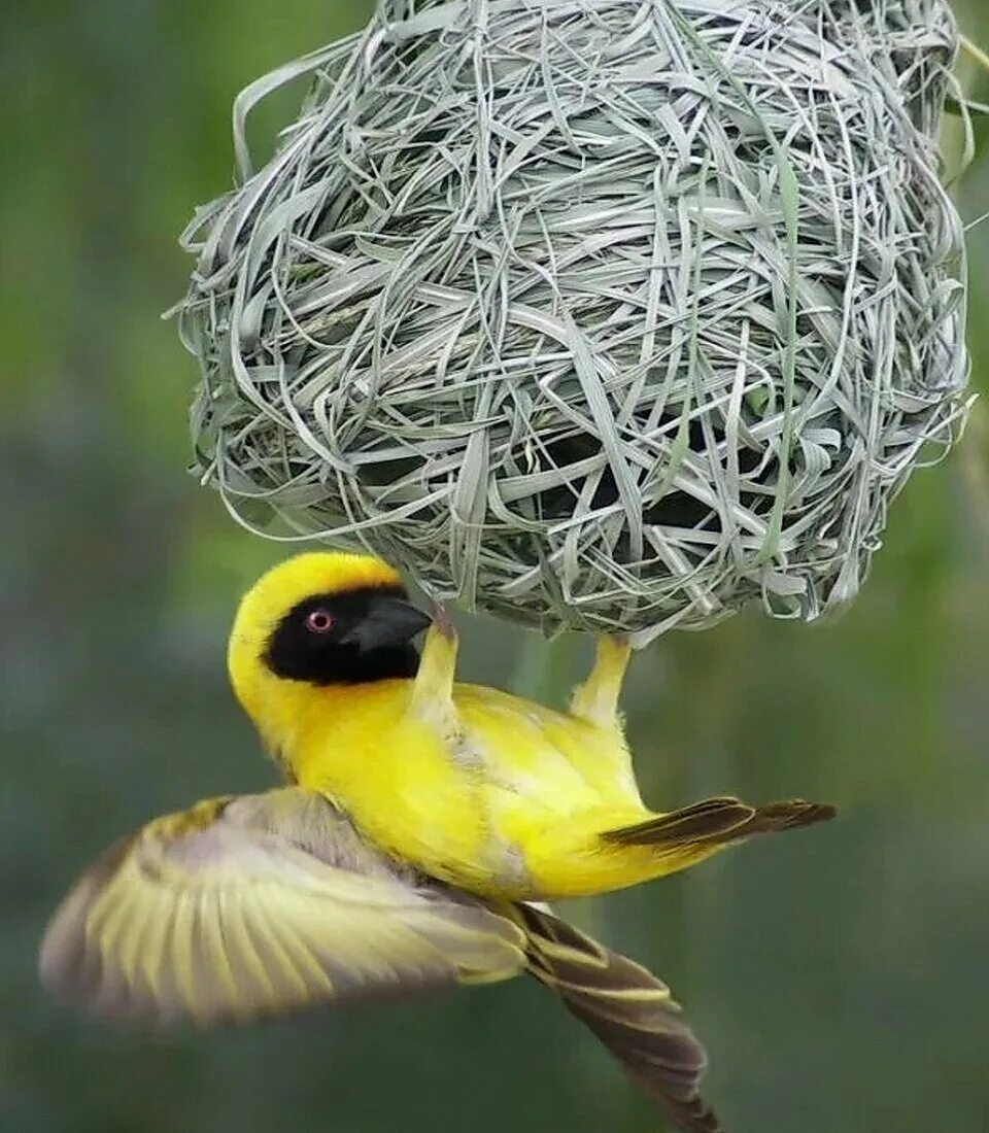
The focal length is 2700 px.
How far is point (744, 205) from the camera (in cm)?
35.4
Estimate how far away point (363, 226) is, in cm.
36.1
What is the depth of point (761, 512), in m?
0.36
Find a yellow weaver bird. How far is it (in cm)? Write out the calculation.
Location: (458, 744)
Opposite edges: (232, 630), (694, 861)
Span in pixels = sqrt((694 - 232)^2 + (861 - 630)^2) = 517 px
Actual span ≈ 7.8 cm
Distance = focal length * actual span / span in pixels = 2700 * 7.8 / 517 = 40.7 cm
